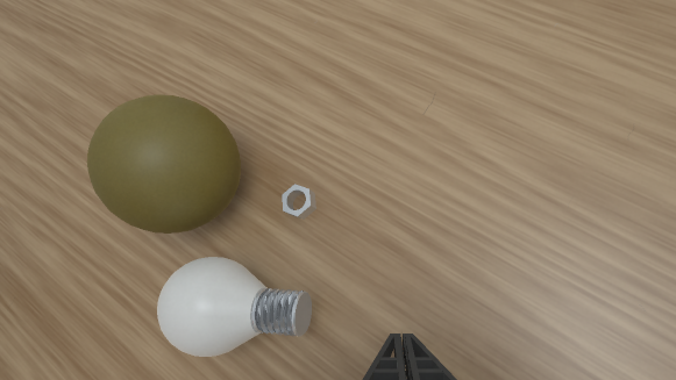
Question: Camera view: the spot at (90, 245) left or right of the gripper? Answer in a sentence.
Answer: To center on the spot at (90, 245), the arm must translate left.

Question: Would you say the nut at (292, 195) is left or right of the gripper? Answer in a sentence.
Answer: The nut at (292, 195) lies to the gripper's left.

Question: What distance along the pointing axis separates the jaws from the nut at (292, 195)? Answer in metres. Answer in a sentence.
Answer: Looking down the gripper's axis, the fingertips are behind the nut at (292, 195) by 0.034 m.

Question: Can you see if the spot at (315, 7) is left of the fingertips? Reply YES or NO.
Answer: YES

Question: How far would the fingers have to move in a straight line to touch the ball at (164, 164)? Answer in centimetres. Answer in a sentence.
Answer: The gap from the gripper tips to the ball at (164, 164) is around 10.7 cm.

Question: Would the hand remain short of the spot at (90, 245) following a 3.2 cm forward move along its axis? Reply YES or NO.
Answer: YES

